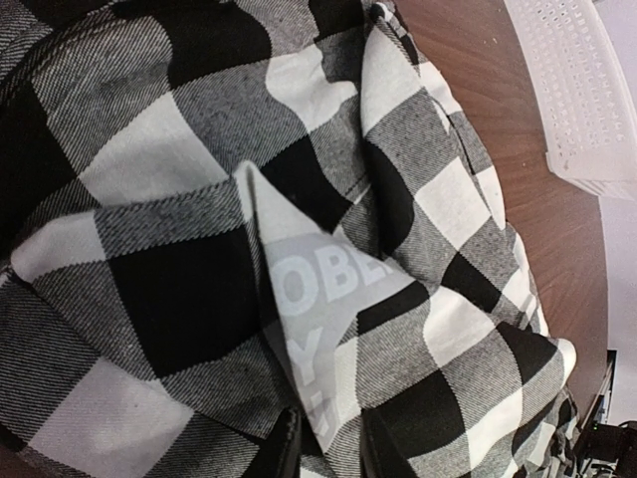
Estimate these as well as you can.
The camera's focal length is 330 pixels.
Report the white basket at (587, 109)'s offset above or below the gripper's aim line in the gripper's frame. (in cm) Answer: 11.2 up
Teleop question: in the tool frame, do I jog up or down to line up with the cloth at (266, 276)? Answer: up
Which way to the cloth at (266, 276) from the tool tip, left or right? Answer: left
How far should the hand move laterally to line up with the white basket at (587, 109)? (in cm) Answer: 24.7 to the right
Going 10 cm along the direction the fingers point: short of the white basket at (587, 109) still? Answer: yes
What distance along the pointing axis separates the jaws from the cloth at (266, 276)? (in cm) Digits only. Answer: 2.2
